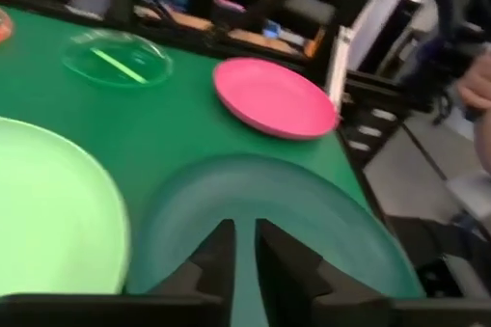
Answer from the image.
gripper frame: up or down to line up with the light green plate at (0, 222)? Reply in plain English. In the tool frame, pointing straight at the light green plate at (0, 222) requires the gripper to move down.
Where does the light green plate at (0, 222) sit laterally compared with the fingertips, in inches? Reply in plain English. Measured left/right from the fingertips, the light green plate at (0, 222) sits 6.5 in left.
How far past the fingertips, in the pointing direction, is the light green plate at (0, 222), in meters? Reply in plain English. The remaining forward travel before the fingers are even with the light green plate at (0, 222) is 0.101 m.
